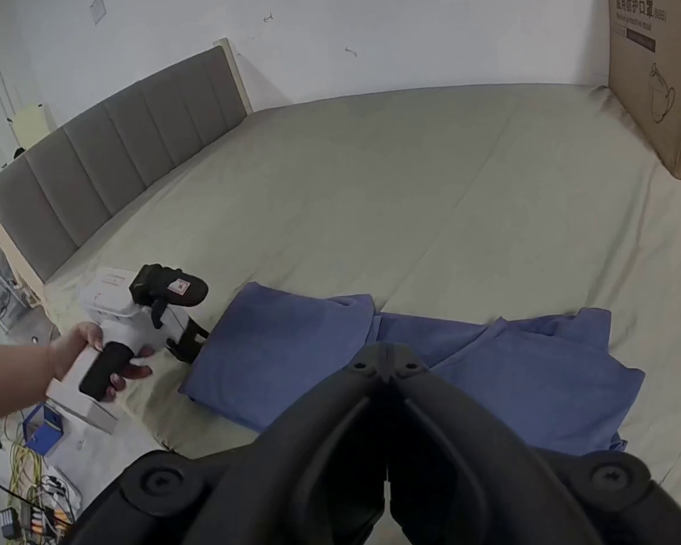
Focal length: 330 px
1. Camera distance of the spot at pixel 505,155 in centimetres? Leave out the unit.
54.6
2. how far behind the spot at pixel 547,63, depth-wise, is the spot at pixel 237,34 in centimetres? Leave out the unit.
38.5
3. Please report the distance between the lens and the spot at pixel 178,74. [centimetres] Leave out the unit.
100.9
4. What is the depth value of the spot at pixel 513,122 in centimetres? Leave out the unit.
63.2
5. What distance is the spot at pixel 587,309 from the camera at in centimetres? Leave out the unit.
28.3
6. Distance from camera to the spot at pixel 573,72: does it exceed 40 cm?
Yes
